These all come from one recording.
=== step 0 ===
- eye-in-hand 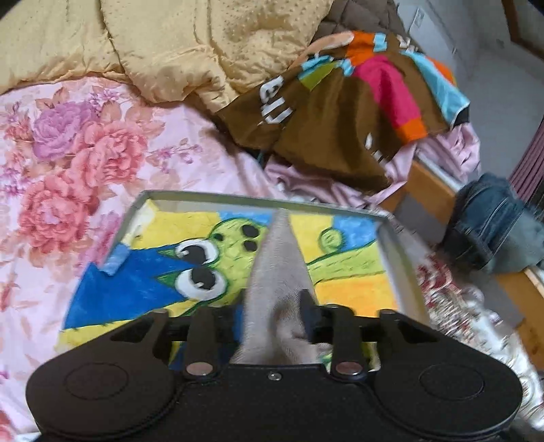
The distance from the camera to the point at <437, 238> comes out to thirty-seven centimetres.
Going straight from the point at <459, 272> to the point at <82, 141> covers sixty-four centimetres.
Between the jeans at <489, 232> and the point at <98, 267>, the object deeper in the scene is the jeans at <489, 232>.
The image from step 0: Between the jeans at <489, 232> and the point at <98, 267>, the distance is forty-nine centimetres.
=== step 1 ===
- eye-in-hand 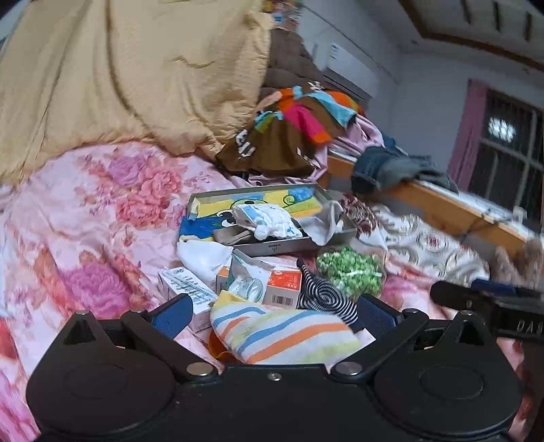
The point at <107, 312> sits twenty-seven centimetres from the camera.
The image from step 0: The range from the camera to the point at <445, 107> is thirty-six centimetres.
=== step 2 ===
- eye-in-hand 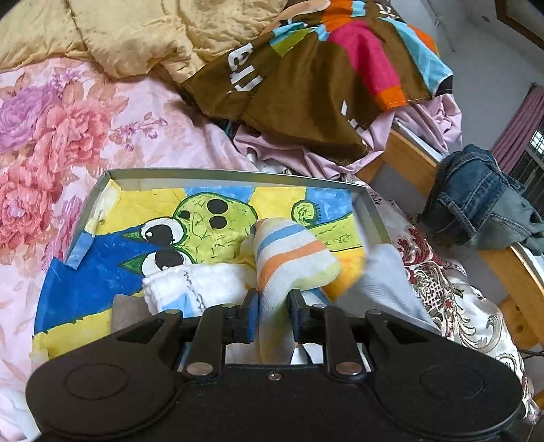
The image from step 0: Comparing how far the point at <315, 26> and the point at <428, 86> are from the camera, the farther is the point at <315, 26>.
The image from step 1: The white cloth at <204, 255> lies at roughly forty-two centimetres from the camera.
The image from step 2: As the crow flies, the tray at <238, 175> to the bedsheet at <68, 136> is twenty-eight centimetres.
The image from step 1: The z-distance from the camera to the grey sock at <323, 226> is fifty-one centimetres.
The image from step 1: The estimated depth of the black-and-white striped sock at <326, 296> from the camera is thirty-eight centimetres.
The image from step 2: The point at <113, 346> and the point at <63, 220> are twenty-six centimetres apart.
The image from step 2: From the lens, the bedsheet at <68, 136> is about twenty-six centimetres away.
